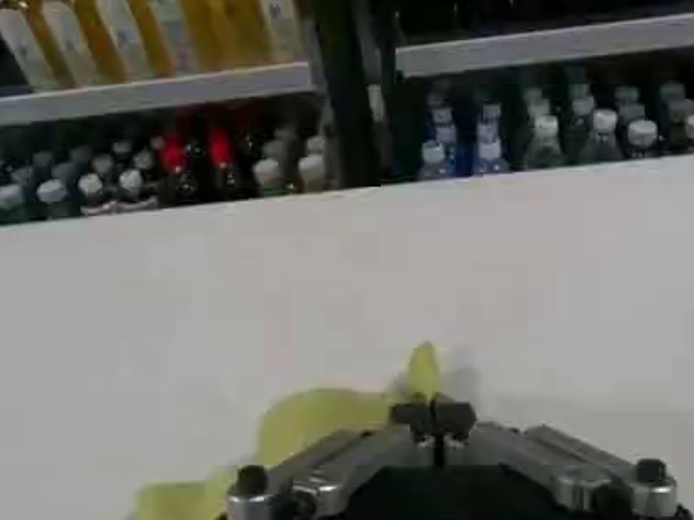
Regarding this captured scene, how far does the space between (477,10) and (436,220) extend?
0.58 m

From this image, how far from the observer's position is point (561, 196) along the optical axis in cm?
31.9

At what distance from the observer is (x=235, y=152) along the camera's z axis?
988mm

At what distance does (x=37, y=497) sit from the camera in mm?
224

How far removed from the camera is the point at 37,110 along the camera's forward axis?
3.026 ft

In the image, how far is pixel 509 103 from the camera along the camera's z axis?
0.98 metres

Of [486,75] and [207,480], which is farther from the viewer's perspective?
[486,75]

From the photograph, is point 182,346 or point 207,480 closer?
point 207,480

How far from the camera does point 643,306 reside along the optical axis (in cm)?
24.2

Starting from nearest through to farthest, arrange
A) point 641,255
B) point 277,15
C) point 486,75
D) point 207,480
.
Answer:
point 207,480, point 641,255, point 277,15, point 486,75

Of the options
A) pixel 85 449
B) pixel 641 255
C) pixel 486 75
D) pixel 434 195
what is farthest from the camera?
pixel 486 75

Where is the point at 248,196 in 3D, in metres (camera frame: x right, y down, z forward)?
(-0.150, -0.097, 0.977)

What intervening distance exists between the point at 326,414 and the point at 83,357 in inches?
4.92

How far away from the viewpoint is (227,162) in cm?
96.1

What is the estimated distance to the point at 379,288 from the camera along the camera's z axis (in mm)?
287

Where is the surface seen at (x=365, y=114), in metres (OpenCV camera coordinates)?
(0.025, -0.181, 0.769)

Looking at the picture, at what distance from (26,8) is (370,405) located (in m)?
0.87

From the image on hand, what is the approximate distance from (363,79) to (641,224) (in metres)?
0.52

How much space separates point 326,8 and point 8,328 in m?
0.53

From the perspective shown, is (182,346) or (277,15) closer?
(182,346)

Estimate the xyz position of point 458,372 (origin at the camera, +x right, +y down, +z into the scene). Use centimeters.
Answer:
(4.4, 4.4, 23.3)

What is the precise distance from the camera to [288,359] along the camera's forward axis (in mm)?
258

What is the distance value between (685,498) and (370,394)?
114mm
